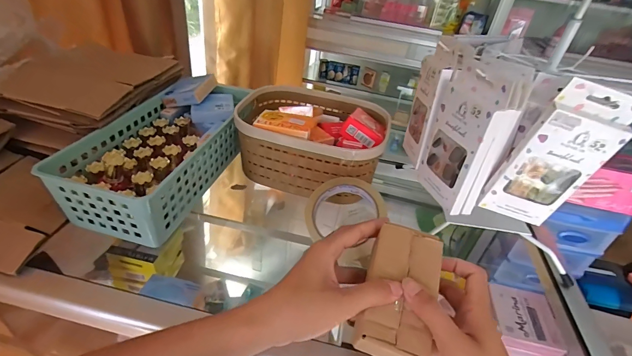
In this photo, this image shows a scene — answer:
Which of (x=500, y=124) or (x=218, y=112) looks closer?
(x=500, y=124)

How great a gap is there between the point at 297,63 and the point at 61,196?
1263 mm

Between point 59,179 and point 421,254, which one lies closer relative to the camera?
point 421,254

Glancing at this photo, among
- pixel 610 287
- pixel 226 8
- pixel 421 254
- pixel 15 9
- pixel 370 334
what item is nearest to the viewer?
pixel 370 334

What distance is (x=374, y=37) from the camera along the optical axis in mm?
1620

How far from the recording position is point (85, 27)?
63.8cm

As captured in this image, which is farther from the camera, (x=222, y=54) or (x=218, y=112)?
(x=222, y=54)

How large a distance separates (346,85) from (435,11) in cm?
57.6

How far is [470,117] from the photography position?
30.1 cm

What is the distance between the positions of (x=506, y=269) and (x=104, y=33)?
0.919 meters

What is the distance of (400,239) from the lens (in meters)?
0.284

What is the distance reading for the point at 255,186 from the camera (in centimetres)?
159.7

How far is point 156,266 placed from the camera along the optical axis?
52.8 cm

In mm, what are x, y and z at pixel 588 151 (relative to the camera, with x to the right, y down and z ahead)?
(239, -23, 285)

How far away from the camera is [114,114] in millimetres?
417

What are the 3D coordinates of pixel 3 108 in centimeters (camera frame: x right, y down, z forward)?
(-38.2, -8.4, 39.7)

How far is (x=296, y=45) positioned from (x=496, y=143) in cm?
127.7

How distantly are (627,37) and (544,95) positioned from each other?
2.261m

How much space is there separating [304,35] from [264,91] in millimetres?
1064

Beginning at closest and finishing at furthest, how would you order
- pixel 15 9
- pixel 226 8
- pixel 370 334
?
pixel 370 334, pixel 15 9, pixel 226 8

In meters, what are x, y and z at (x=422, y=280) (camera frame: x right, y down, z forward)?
(0.087, 0.084, 0.267)

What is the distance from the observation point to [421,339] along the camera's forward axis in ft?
0.797

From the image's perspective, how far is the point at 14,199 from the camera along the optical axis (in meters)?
0.379
